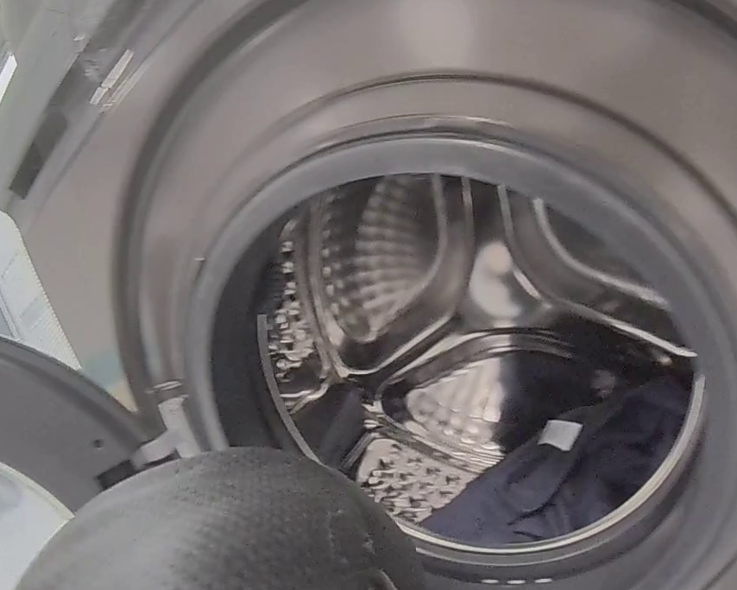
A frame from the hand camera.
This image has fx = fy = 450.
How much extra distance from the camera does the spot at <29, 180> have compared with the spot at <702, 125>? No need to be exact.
Just about 163 mm.
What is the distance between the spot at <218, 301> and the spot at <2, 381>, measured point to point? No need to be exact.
175 mm or so.
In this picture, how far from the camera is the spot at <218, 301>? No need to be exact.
Around 253 mm.
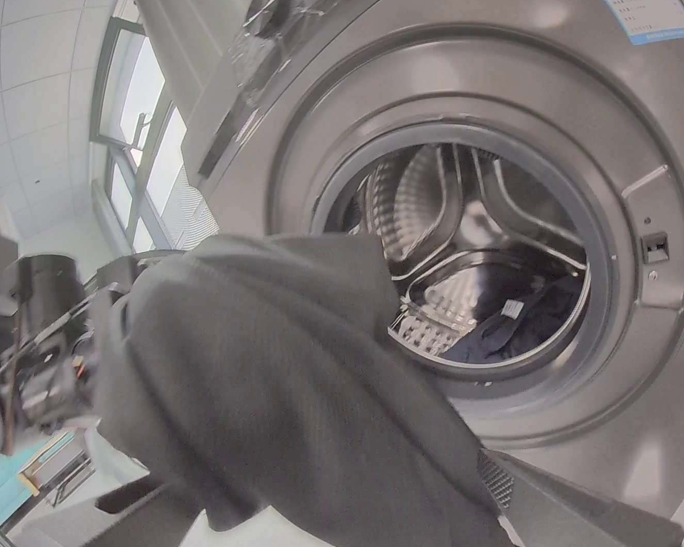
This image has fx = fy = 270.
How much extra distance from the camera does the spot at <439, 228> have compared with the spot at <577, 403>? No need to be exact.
Just about 310 mm.
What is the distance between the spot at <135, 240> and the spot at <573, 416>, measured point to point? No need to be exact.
4032 mm or so.
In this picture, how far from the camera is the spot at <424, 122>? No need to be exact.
Around 194 mm.
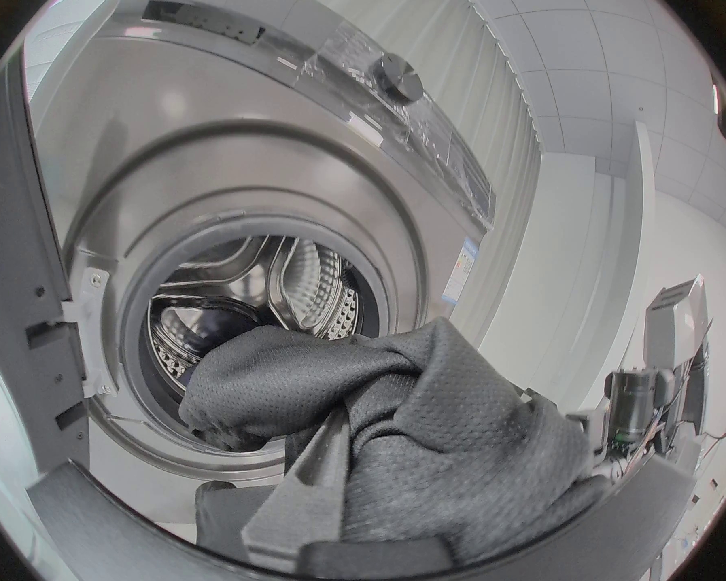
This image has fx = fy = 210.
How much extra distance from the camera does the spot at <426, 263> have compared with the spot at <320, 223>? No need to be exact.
Just about 93 mm.
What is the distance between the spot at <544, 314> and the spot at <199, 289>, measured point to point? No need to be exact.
2676 mm or so.
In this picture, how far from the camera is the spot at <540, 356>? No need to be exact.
Around 1748 mm.
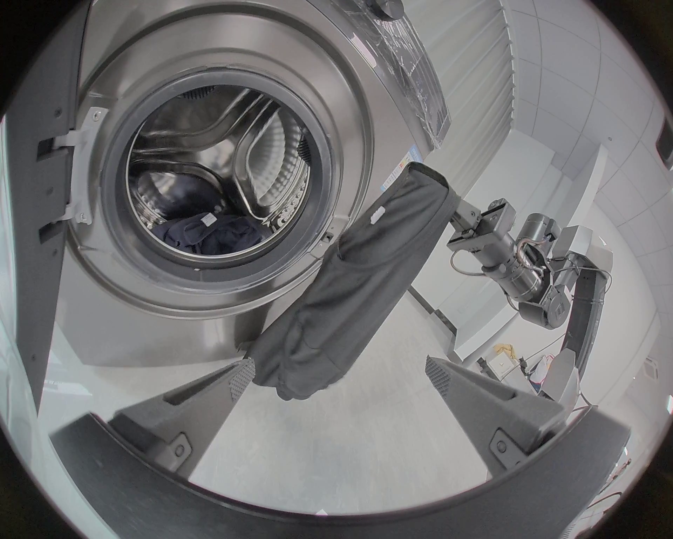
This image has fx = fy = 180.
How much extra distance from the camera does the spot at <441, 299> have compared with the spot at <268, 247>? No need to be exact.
Just about 1848 mm.
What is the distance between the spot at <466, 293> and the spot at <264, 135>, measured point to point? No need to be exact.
2659 mm or so.
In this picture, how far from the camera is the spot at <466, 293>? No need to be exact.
Around 2104 mm.
